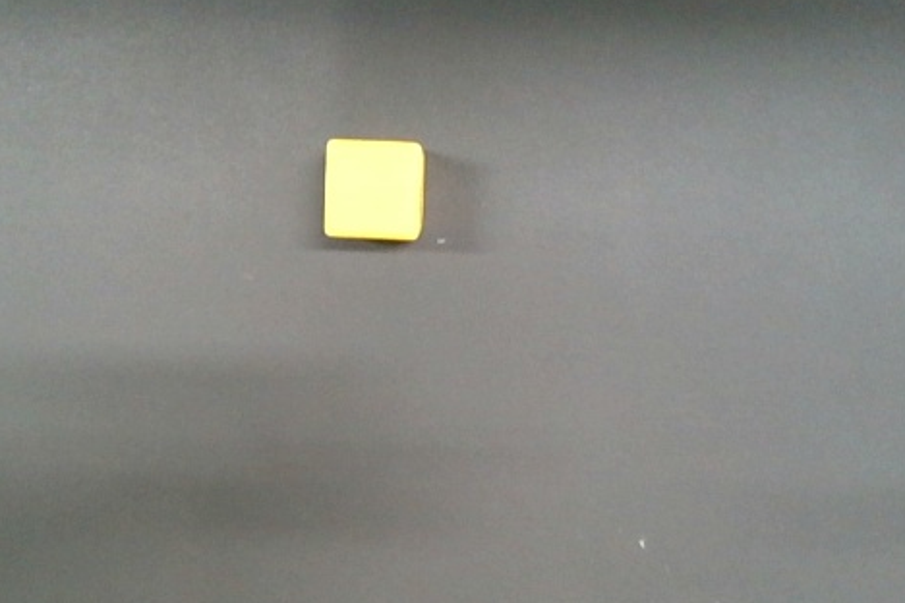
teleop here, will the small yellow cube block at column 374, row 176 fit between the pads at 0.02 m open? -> No
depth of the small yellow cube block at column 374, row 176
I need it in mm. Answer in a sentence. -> The camera sees the small yellow cube block at column 374, row 176 at a depth of 389 mm.
